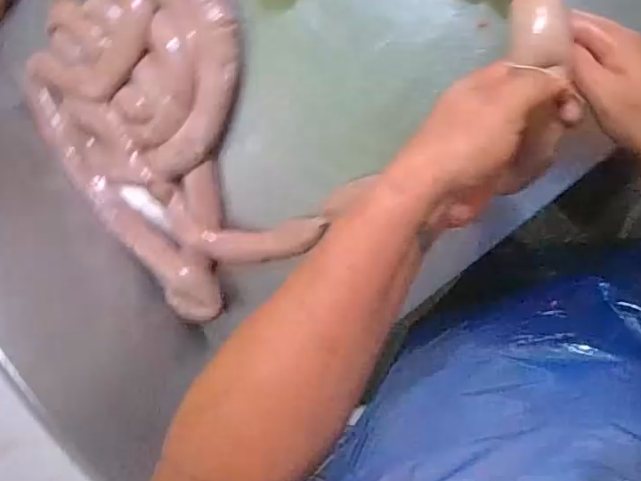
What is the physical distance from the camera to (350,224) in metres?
0.307

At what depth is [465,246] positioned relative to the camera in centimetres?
52.3

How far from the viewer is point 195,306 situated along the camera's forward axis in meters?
0.655

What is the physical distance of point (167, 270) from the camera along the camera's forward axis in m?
0.659

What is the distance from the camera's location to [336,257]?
0.306 metres

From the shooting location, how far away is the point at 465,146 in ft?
0.943

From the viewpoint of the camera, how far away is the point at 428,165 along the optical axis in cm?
29.5

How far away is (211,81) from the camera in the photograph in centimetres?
54.6
